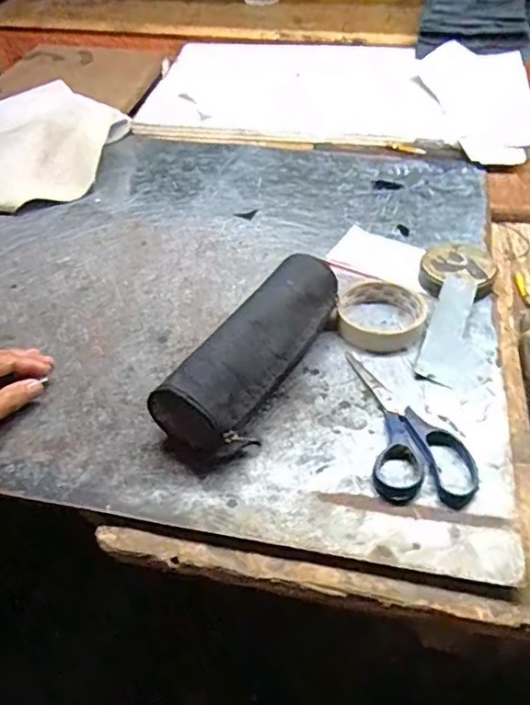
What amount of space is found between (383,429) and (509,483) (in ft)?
0.333

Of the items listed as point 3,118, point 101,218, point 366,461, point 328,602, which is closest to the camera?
point 328,602

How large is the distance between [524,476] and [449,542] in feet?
0.301

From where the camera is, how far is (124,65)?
3.464 feet

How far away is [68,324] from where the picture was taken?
60.0cm

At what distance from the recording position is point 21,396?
50.6 cm

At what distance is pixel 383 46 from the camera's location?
106.1cm

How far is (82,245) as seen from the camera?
27.71 inches

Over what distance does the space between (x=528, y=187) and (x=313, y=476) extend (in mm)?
558

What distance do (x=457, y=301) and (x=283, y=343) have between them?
202mm

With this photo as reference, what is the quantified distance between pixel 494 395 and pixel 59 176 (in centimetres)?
60.7

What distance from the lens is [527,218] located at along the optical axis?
2.516 ft

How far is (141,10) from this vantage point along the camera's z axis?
120.1 cm

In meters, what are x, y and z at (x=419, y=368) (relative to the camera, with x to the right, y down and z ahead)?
(0.140, 0.015, 0.545)

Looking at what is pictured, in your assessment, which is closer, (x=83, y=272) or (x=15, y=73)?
(x=83, y=272)

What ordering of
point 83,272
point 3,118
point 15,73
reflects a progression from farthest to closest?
point 15,73
point 3,118
point 83,272

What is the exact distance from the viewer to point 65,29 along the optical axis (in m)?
1.190

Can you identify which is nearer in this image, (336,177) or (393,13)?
(336,177)

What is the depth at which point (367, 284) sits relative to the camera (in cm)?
61.0

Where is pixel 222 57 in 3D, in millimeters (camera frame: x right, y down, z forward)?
(-76, -515, 1047)

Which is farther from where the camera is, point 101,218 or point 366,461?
point 101,218

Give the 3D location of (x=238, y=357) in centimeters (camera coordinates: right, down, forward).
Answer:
(-2.1, 0.4, 46.9)

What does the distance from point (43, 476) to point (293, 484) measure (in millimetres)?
197
